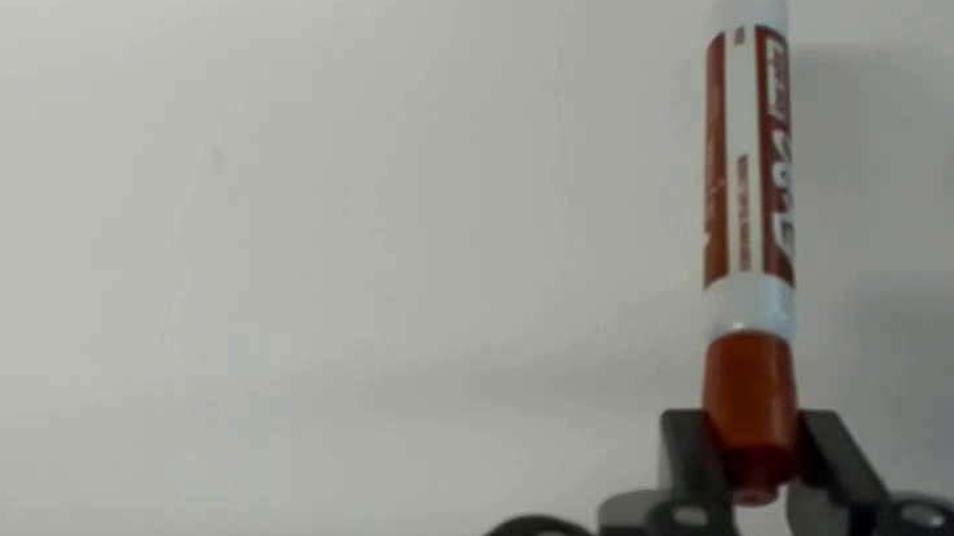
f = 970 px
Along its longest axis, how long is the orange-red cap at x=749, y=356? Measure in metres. 0.030 m
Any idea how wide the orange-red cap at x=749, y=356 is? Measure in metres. 0.015 m
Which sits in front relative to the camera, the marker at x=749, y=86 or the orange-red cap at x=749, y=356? the orange-red cap
